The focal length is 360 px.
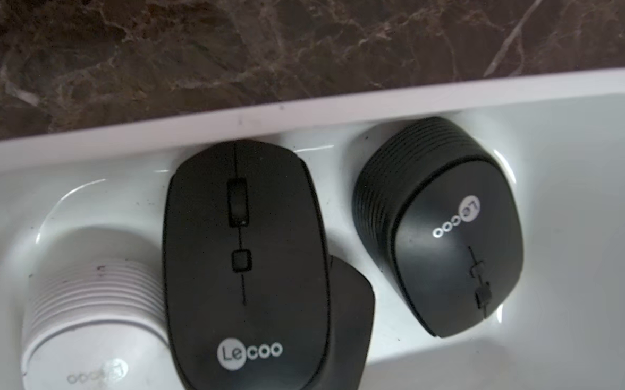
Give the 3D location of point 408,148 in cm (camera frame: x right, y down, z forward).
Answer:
(3.4, -1.6, 14.1)

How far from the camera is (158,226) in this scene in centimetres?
13.8

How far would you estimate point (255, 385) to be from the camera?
0.352ft

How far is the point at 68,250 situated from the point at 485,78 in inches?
7.30

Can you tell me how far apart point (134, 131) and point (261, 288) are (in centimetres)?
6.0

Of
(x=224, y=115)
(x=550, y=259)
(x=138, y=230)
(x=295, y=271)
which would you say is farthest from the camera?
(x=550, y=259)

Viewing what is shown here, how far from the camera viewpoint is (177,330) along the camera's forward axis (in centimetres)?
10.9

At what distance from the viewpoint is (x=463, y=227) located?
14.2 centimetres

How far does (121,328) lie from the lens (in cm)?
11.4

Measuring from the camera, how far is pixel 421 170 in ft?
0.450

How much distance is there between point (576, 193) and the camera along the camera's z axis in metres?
0.152

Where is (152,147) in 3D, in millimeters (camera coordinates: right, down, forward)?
(-35, -9, 74)

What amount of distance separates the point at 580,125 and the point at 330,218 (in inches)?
3.55

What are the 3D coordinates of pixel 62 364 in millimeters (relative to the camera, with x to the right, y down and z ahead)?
(-87, 55, 111)

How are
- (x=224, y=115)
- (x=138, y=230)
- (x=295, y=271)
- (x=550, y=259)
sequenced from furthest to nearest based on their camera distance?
(x=550, y=259)
(x=138, y=230)
(x=295, y=271)
(x=224, y=115)

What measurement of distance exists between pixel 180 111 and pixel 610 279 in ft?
0.572

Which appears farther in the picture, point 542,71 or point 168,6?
point 542,71

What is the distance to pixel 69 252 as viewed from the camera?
12.8 cm

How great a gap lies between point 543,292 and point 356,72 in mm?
132

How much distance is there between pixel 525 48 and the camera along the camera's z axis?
0.171m

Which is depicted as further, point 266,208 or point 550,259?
point 550,259

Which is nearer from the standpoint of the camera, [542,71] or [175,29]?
[175,29]

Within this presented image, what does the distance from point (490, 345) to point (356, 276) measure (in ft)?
0.336
